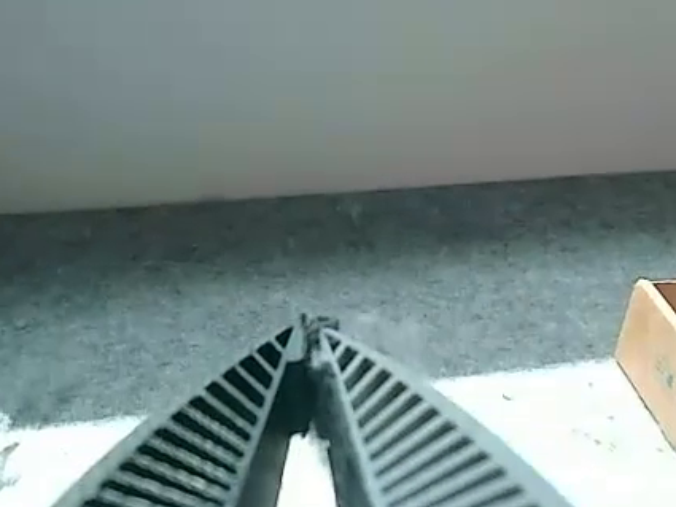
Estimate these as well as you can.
Prompt: Who is nearer to the camera, the surface at x=204, y=309 or the surface at x=430, y=429? Return JSON.
Response: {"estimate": "surface at x=430, y=429"}

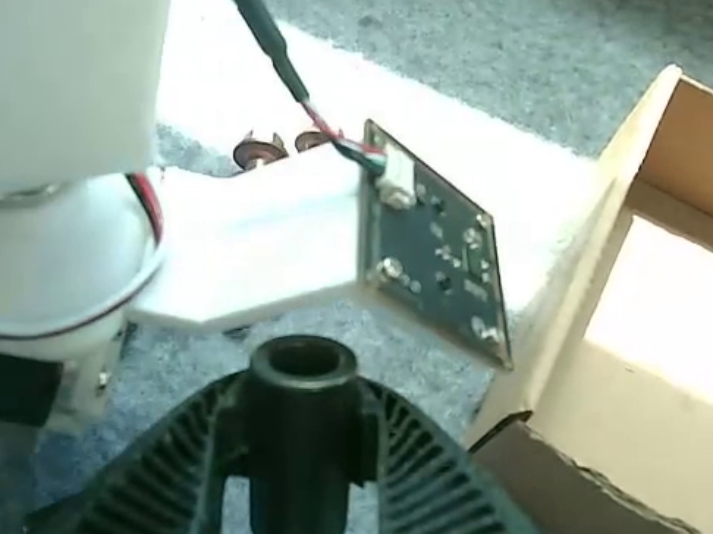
Prompt: Who is nearer to the camera, the surface at x=410, y=257 or the surface at x=517, y=12? Return JSON.
Response: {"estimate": "surface at x=410, y=257"}

